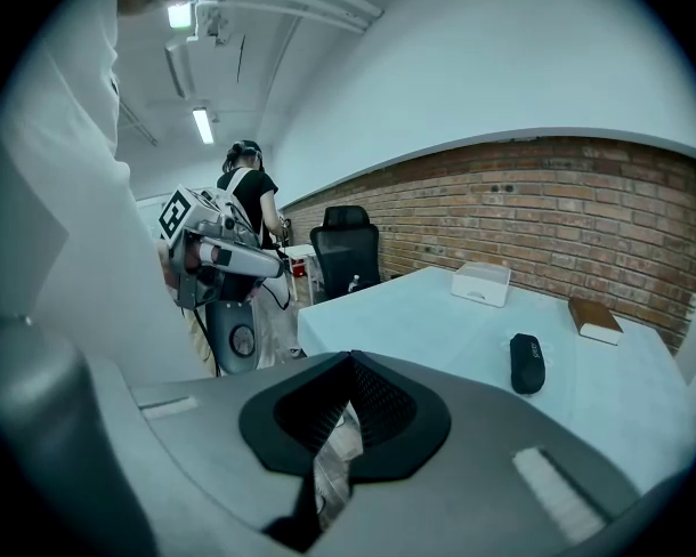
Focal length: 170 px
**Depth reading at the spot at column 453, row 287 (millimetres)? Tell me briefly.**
Measured from the camera, the spot at column 453, row 287 is 582mm away.

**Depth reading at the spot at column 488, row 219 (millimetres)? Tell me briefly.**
Measured from the camera, the spot at column 488, row 219 is 660mm away.

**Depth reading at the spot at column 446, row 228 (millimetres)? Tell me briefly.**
Measured from the camera, the spot at column 446, row 228 is 871mm away.

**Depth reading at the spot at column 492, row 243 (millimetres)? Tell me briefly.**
Measured from the camera, the spot at column 492, row 243 is 676mm away.

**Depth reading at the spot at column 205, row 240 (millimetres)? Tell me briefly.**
Measured from the camera, the spot at column 205, row 240 is 164mm away.

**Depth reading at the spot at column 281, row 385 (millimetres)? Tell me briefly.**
Measured from the camera, the spot at column 281, row 385 is 71mm away.

